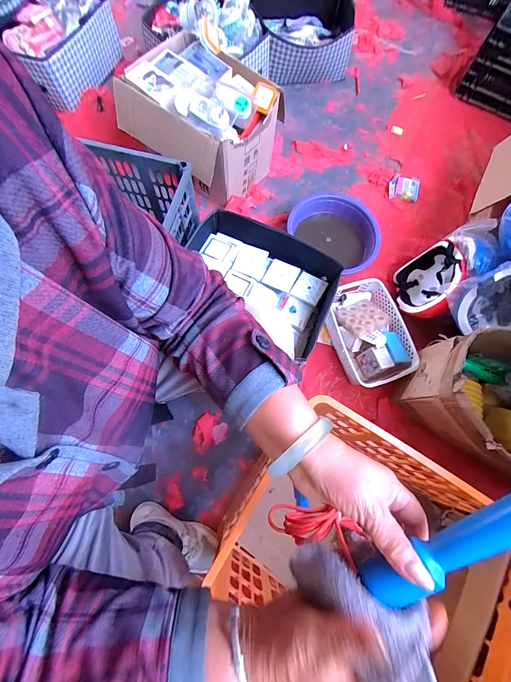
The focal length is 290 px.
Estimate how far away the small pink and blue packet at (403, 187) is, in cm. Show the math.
Edges: (388, 186), (419, 191)
Physical size ≈ 11.9 cm
Apparent size = √((419 − 388)² + (191 − 186)²) = 31 px
Depth = focal length × physical size ÷ apparent size = 290 × 11.9 ÷ 31 = 111.3 cm
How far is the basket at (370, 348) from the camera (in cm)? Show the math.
Edges: (346, 283), (391, 382)
Physical size ≈ 31.9 cm
Apparent size = √((391 − 346)² + (382 − 283)²) = 109 px
Depth = focal length × physical size ÷ apparent size = 290 × 31.9 ÷ 109 = 84.9 cm
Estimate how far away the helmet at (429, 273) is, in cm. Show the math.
Edges: (397, 304), (464, 260)
Physical size ≈ 24.4 cm
Apparent size = √((464 − 397)² + (304 − 260)²) = 80 px
Depth = focal length × physical size ÷ apparent size = 290 × 24.4 ÷ 80 = 88.5 cm
